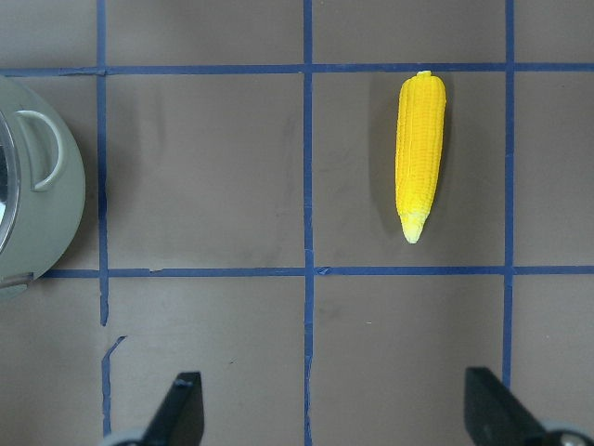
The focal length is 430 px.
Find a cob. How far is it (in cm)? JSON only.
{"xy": [421, 107], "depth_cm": 45.8}
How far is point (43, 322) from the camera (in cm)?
51.7
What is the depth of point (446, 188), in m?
0.51
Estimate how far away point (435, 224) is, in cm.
51.1
